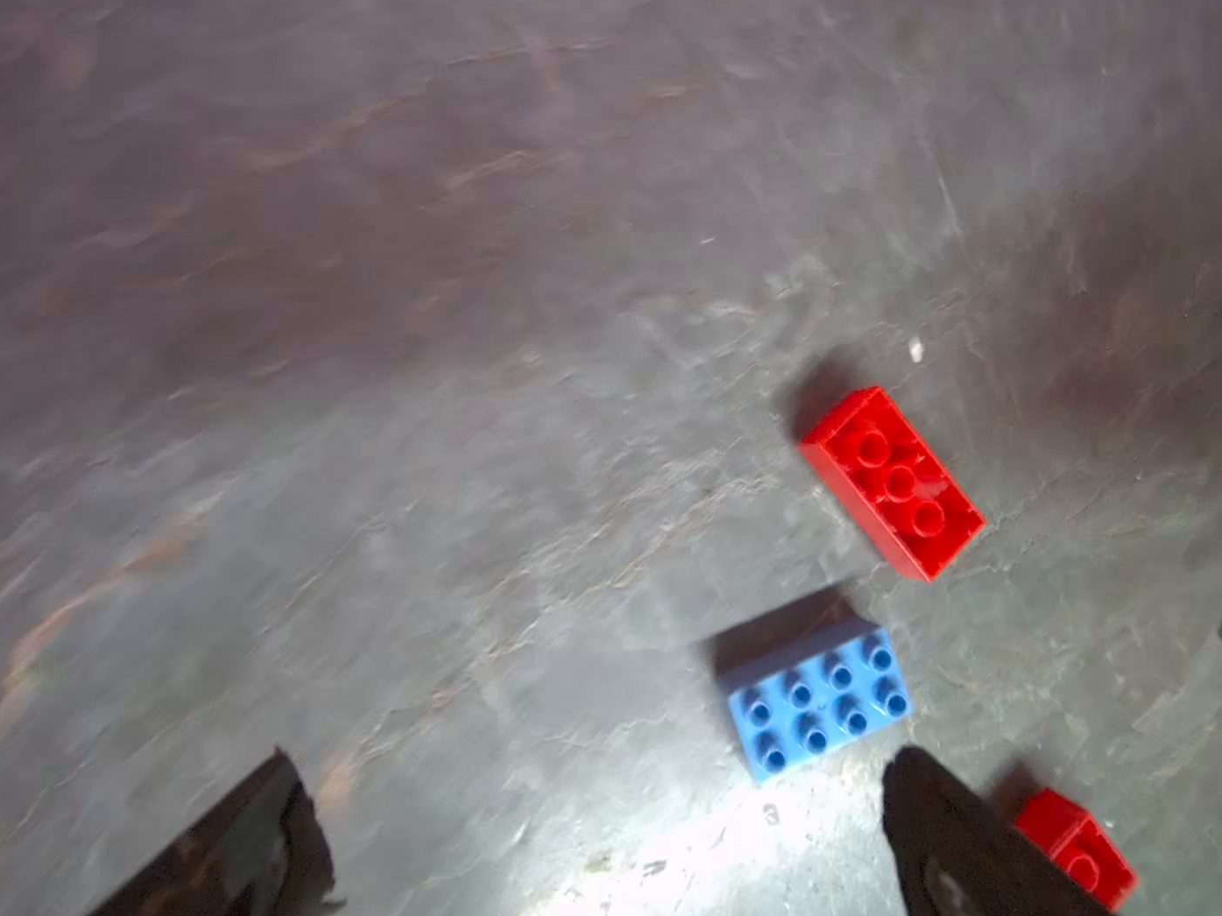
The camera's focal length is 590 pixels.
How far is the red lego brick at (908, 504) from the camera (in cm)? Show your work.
Physical size ≈ 6.8 cm
Endpoints: (833, 411), (952, 559)
Size in the image = sqrt((952 - 833)^2 + (559 - 411)^2) = 190 px
Distance from the camera = focal length * physical size / size in the image = 590 * 6.8 / 190 = 21.1 cm
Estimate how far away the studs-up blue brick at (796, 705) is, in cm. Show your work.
Physical size ≈ 6.2 cm
Endpoints: (738, 729), (897, 665)
Size in the image = sqrt((897 - 738)^2 + (729 - 665)^2) = 171 px
Distance from the camera = focal length * physical size / size in the image = 590 * 6.2 / 171 = 21.4 cm
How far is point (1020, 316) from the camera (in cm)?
25.0
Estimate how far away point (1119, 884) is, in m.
0.22
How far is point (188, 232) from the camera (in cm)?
21.5
